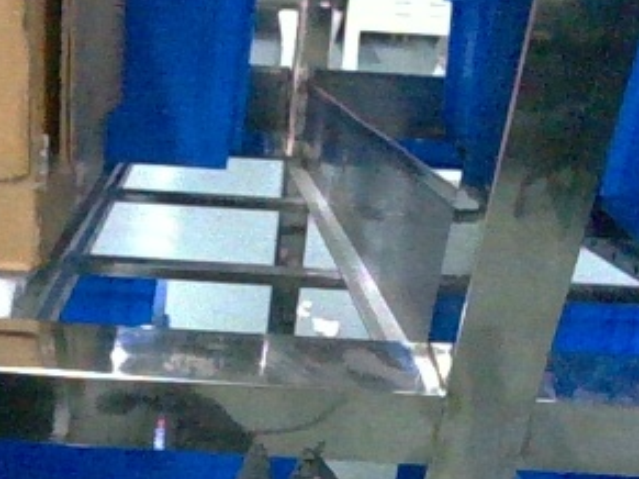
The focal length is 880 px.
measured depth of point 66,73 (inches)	15.6
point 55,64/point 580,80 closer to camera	point 580,80
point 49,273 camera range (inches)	18.3
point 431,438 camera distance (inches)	14.6
